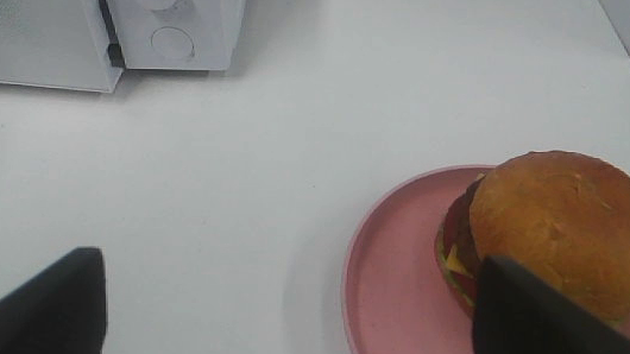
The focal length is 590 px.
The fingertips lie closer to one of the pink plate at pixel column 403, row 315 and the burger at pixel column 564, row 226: the burger.
